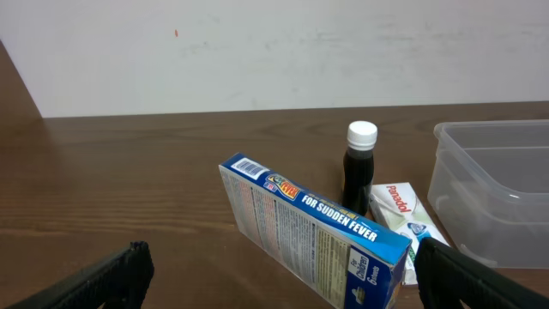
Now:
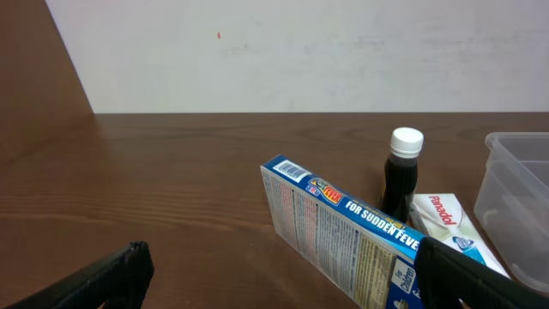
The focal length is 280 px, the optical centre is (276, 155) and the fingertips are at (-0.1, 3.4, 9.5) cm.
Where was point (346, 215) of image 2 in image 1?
[303, 209]
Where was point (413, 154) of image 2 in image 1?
[368, 147]
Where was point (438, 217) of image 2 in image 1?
[395, 206]
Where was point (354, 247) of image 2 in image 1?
[313, 240]
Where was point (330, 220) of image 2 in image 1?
[288, 215]
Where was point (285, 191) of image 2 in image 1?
[244, 189]
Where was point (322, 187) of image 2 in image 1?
[279, 183]
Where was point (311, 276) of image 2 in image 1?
[276, 273]
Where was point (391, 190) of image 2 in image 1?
[350, 183]
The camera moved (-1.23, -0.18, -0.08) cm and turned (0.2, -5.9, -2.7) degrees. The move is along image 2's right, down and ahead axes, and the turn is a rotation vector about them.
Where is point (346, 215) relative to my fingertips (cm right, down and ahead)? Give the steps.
Match in image 1: (303, 209)
Lens distortion: small
Without the rotation = (303, 209) rotated by (-0.2, 5.9, 2.7) degrees = (330, 213)
Disparity in x = 330 - 346 = -16 px
Pixels from centre = 330 - 276 = 54 px
Depth = (focal length * move right - pixels from centre * move ahead) / disparity = (280 * (-1.23) - 54 * (-0.08)) / (-16) = (-344.4 - (-4.32)) / (-16) = -340.08 / (-16) = 21.3 cm
Right of the camera = (x - centre x) * depth / focal length = (346 - 276) * 21.3 / 280 = 5.3 cm
Down from the camera = (y - centre y) * depth / focal length = (215 - 155) * 21.3 / 280 = 4.6 cm
Offset = (right, down, depth) - fingertips = (5.3, 4.6, 21.3) - (-0.1, 3.4, 9.5) = (5.4, 1.2, 11.8) cm
If I closed now, would that point be between the fingertips? no
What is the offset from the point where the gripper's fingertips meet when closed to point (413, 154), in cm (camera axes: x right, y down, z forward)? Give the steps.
Match in image 1: (368, 147)
Lens distortion: small
Without the rotation = (368, 147) rotated by (-0.2, 5.9, 2.7) degrees = (401, 153)
Disparity in x = 401 - 413 = -12 px
Pixels from centre = 401 - 276 = 125 px
Depth = (focal length * move right - pixels from centre * move ahead) / disparity = (280 * (-1.23) - 125 * (-0.08)) / (-12) = (-344.4 - (-10)) / (-12) = -334.4 / (-12) = 27.9 cm
Right of the camera = (x - centre x) * depth / focal length = (413 - 276) * 27.9 / 280 = 13.7 cm
Down from the camera = (y - centre y) * depth / focal length = (154 - 155) * 27.9 / 280 = -0.1 cm
Offset = (right, down, depth) - fingertips = (13.7, -0.1, 27.9) - (-0.1, 3.4, 9.5) = (13.8, -3.5, 18.4) cm
If I closed now, would that point be between the fingertips? no
